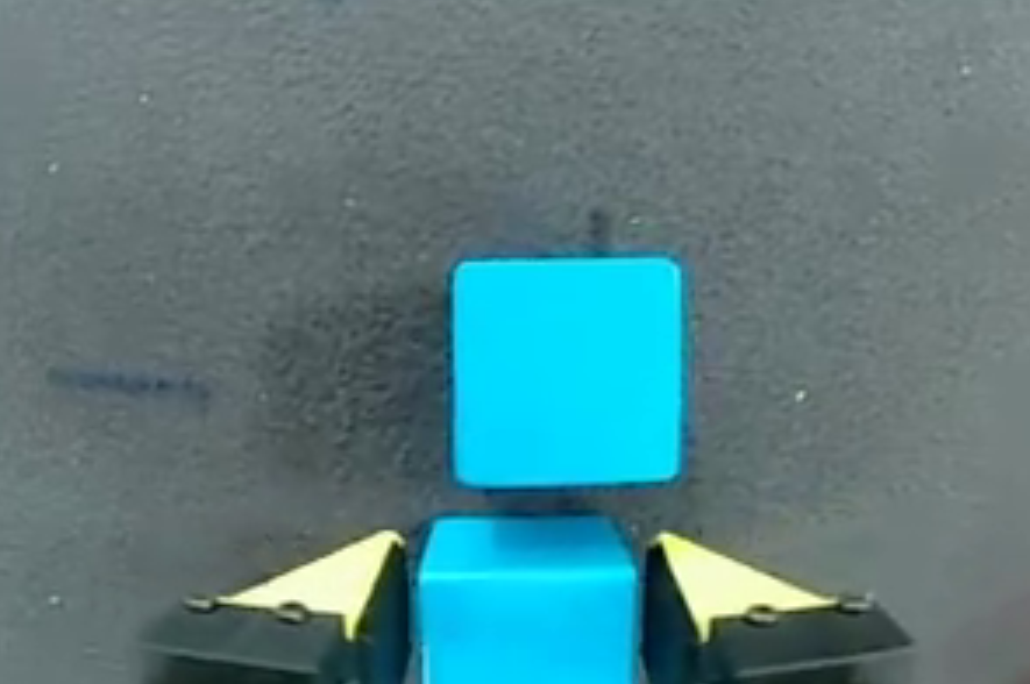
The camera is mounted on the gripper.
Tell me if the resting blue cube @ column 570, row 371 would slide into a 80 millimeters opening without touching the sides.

Yes.

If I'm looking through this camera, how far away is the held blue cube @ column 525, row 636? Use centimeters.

9.1

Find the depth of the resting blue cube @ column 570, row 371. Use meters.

0.096

